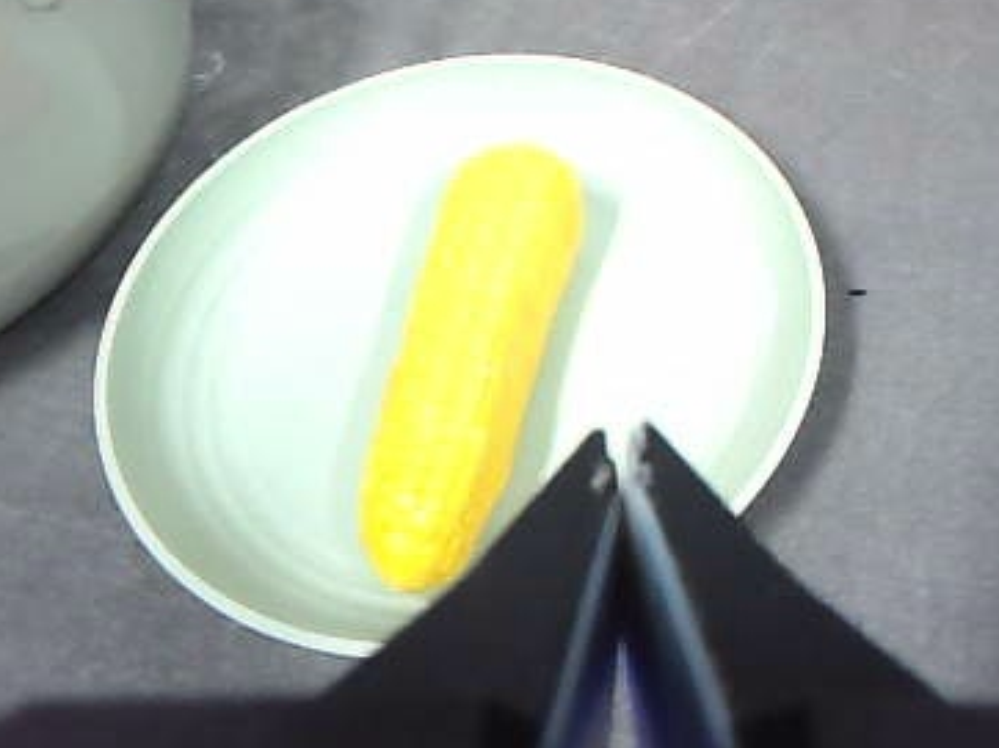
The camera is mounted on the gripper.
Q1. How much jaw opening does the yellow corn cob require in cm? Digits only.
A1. 3.7

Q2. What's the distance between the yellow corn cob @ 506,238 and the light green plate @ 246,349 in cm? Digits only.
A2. 8.8

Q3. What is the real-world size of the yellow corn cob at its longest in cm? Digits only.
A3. 12.8

